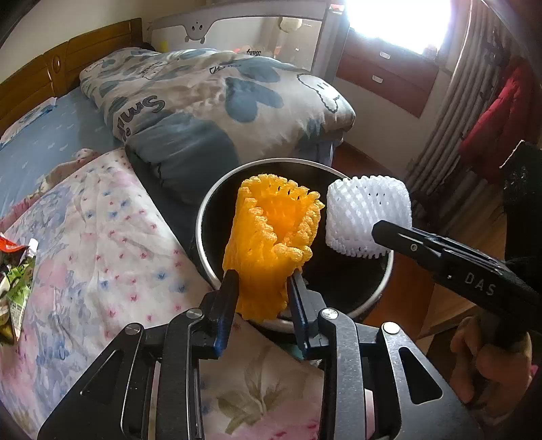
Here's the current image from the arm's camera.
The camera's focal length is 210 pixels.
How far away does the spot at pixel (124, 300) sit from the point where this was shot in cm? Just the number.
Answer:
14.3
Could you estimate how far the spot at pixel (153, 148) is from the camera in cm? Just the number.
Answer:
28.8
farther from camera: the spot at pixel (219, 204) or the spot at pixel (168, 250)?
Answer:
spot at pixel (219, 204)
